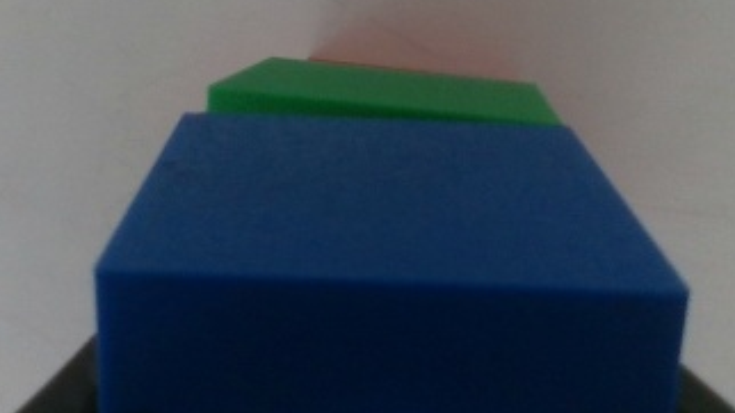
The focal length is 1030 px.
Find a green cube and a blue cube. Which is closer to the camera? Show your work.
Green cube: pixel (377, 90), depth ~ 21.4 cm
Blue cube: pixel (377, 325), depth ~ 9.3 cm
Compare the depths: 9.3 < 21.4
Closer: blue cube
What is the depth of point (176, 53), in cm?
24.3
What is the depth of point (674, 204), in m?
0.235
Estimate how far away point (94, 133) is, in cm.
24.8
